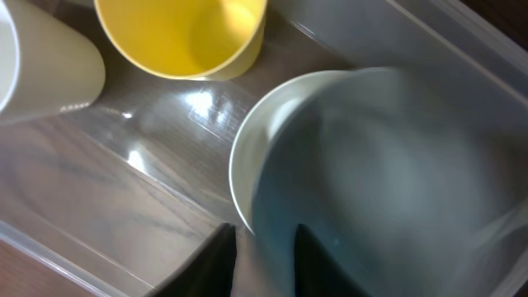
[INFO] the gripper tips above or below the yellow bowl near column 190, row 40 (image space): Below.
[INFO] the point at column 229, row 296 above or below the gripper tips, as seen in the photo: Below.
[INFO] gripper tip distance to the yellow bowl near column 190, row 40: 15.6 cm.
